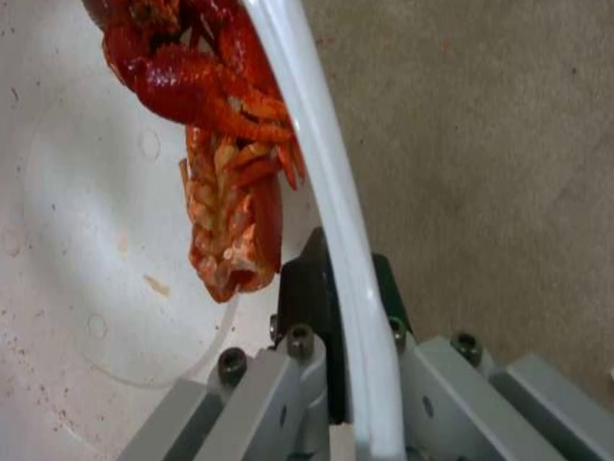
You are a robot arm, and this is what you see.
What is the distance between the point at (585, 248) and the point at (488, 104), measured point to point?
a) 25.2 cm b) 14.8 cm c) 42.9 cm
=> a)
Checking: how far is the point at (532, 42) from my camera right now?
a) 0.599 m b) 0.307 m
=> a)
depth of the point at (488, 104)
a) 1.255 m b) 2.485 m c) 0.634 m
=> c)
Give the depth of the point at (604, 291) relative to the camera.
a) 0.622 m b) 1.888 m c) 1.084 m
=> a)
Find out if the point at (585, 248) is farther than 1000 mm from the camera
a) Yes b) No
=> b)
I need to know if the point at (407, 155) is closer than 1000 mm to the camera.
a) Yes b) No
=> a)
